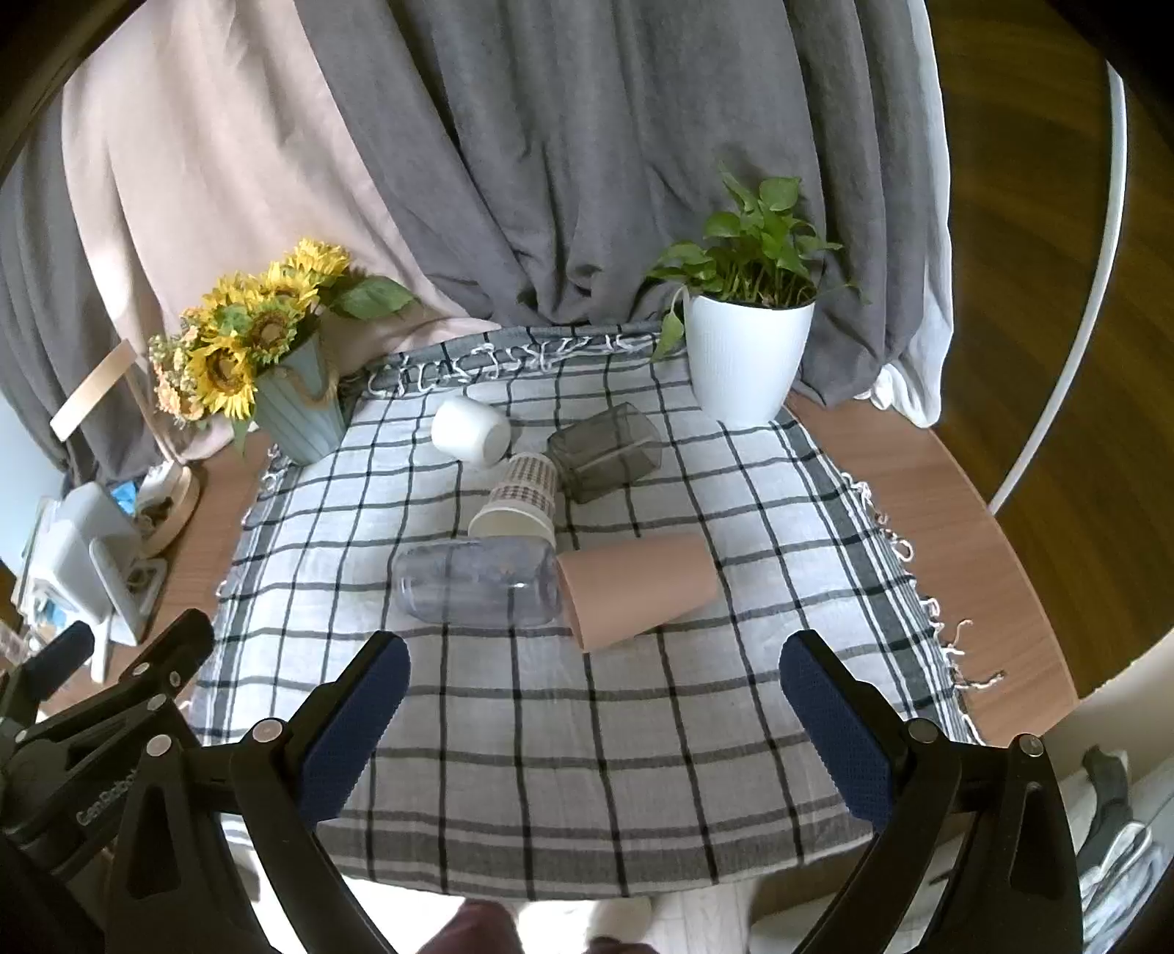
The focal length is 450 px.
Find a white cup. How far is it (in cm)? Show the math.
Pixel: (470, 430)
Edge pixels: (459, 460), (487, 404)
Size in the image = √((487 - 459)² + (460 - 404)²) = 63 px
Actual size ≈ 6.5 cm
Distance = focal length · actual size / size in the image = 450 · 6.5 / 63 = 46.4 cm
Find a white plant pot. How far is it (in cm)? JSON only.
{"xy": [749, 360], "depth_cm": 41.6}
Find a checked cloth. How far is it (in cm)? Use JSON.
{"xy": [624, 734], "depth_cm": 28.7}
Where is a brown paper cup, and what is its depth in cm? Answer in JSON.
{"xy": [639, 584], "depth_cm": 30.1}
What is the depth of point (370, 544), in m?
0.421
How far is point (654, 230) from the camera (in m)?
0.480
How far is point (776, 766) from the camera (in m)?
0.256
